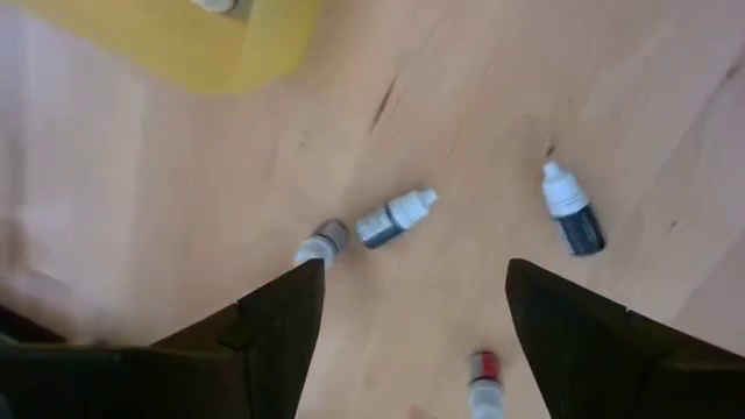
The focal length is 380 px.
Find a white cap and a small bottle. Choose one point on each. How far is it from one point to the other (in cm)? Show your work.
White cap: pixel (565, 196), depth ≈ 17.6 cm
Small bottle: pixel (404, 211), depth ≈ 19.9 cm
Difference across the image ≈ 7.4 cm
Depth difference = 19.9 - 17.6 = 2.3 cm
Distance = sqrt(difference across the image^2 + depth difference^2) = sqrt(7.4^2 + 2.3^2) = 7.7 cm
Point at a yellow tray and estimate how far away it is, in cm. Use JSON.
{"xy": [221, 52], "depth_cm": 21.3}
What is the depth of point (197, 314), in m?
0.279
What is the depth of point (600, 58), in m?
0.171
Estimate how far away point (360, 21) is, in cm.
19.2
